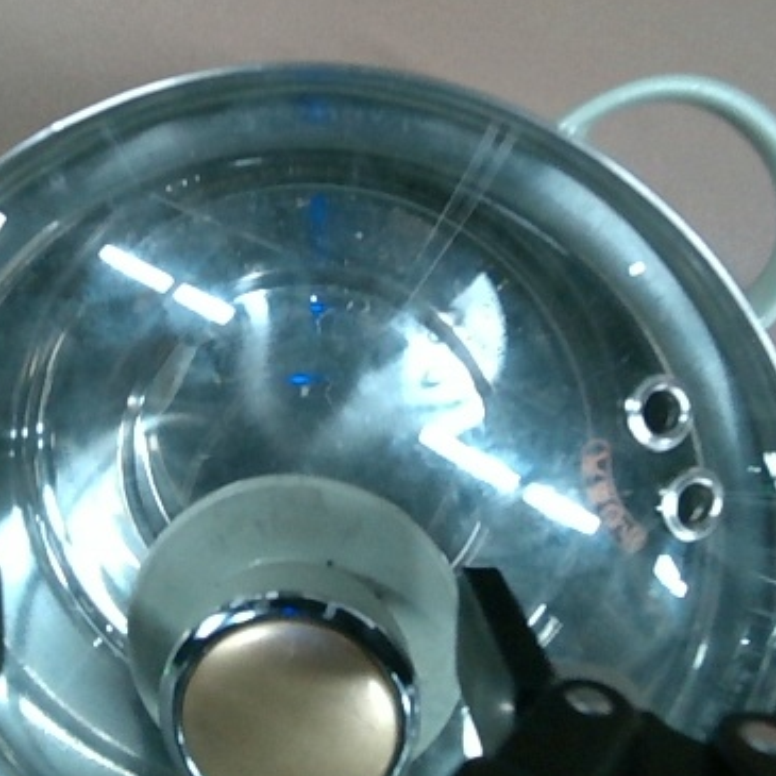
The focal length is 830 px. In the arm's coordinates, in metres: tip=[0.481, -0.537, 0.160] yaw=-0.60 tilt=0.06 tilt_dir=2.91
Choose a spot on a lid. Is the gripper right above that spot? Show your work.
Lid: pixel (298, 358)
Spot straight below the gripper: (231, 614)
Error right in the picture ≈ 0.010 m
Error up in the picture ≈ 0.032 m
Picture right, in the arm's axes = (cos(yaw), sin(yaw)) = (cos(-0.60), sin(-0.60)) = (0.825, -0.565)
Picture up, in the arm's axes = (-sin(yaw), cos(yaw)) = (0.565, 0.825)
Move = error right * picture right + error up * picture up = 0.010 * (0.825, -0.565) + 0.032 * (0.565, 0.825) = (0.026, 0.021) m
Target = tip + move = (0.481, -0.537) + (0.026, 0.021) = (0.507, -0.516) m
Distance to move = sqrt(0.026^2 + 0.021^2) = 0.033 m
Lined up (within 0.02 m)? 0.033 >= 0.02, so no
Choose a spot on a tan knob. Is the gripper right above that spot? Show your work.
Tan knob: pixel (294, 700)
Spot straight below the gripper: (231, 614)
Error right in the picture ≈ 0.013 m
Error up in the picture ≈ -0.005 m
Picture right, in the arm's axes = (cos(yaw), sin(yaw)) = (cos(-0.60), sin(-0.60)) = (0.825, -0.565)
Picture up, in the arm's axes = (-sin(yaw), cos(yaw)) = (0.565, 0.825)
Move = error right * picture right + error up * picture up = 0.013 * (0.825, -0.565) + (-0.005) * (0.565, 0.825) = (0.008, -0.011) m
Target = tip + move = (0.481, -0.537) + (0.008, -0.011) = (0.489, -0.548) m
Distance to move = sqrt(0.008^2 + (-0.011)^2) = 0.014 m
Lined up (within 0.02 m)? 0.014 < 0.02, so yes
